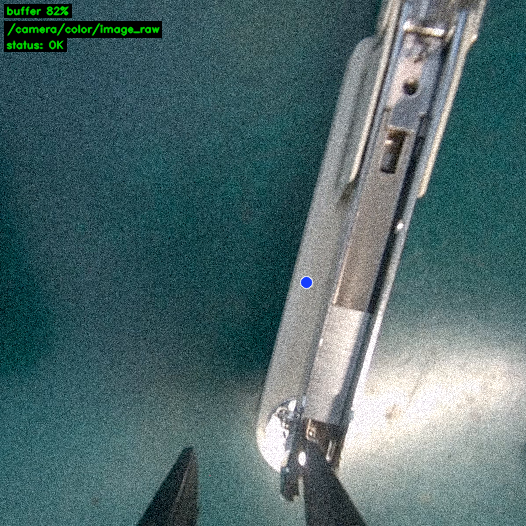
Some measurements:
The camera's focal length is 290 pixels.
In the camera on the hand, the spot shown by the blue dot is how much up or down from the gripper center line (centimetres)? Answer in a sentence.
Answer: Go 3.6 cm up.
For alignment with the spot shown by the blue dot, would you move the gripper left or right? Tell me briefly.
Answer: Right!
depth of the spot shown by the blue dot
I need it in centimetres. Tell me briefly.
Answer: Somewhere near 11.4 cm.
